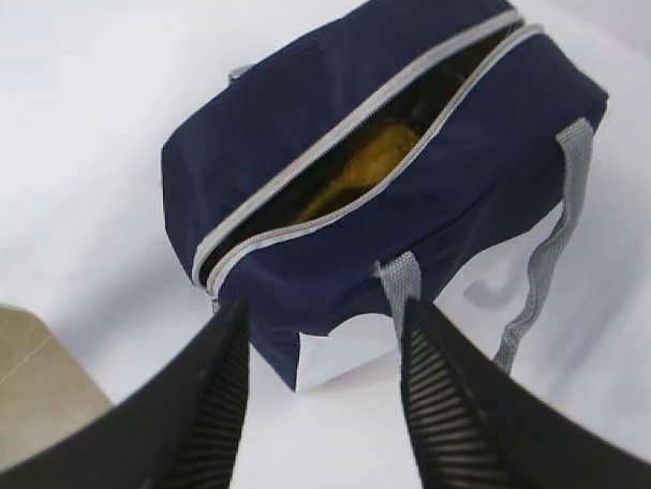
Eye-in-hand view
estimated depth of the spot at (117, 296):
43.1 cm
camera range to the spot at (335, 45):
27.8 cm
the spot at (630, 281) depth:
44.3 cm
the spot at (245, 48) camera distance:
53.3 cm
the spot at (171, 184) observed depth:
27.2 cm
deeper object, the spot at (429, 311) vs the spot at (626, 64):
the spot at (626, 64)
